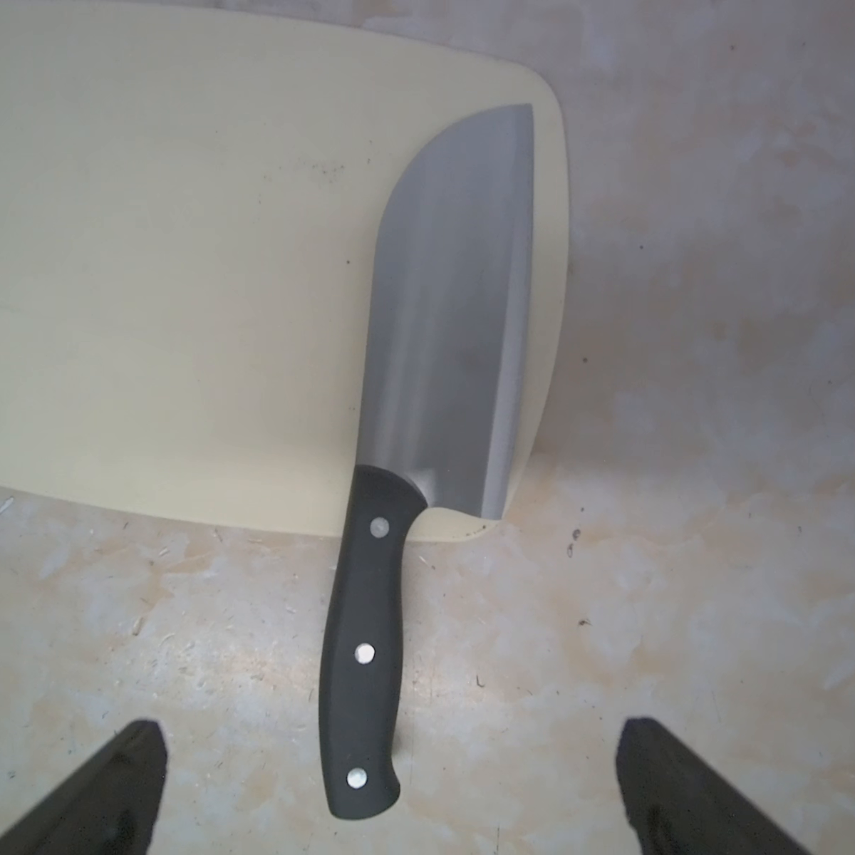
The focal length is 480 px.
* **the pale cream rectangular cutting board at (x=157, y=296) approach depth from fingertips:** 5 inches.
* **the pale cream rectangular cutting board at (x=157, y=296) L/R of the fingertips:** Left.
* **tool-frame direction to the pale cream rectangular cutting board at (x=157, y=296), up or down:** Up.
